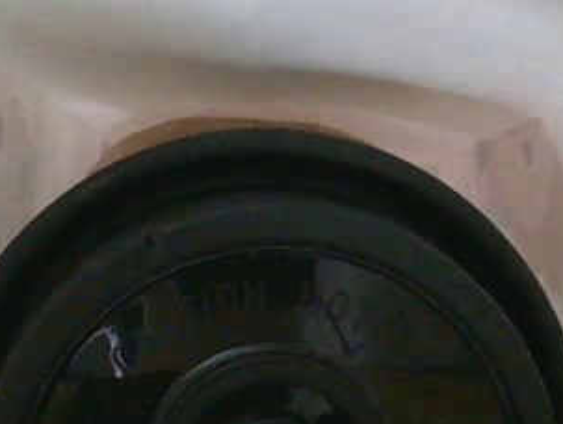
Give me the range from the camera to the point at (257, 348). No need to be exact. Write numbers in words.
eight centimetres
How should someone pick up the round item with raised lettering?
Grip it gently around the sides and keep it level, in case there's a hot drink inside.
How far back from the lens is the takeout coffee located at (262, 411)? No need to be exact. Write numbers in words.
eight centimetres
From the point at (56, 279), how far is the takeout coffee located at (262, 411)? No need to be exact. Write numbers in words.
three centimetres
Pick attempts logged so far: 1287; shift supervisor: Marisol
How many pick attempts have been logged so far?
So far, 1287 pick attempts have been logged.
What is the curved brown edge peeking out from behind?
The round black lid
The point at (194, 343) from the point at (301, 335), distance? No need to be exact. Write numbers in words.
one centimetre
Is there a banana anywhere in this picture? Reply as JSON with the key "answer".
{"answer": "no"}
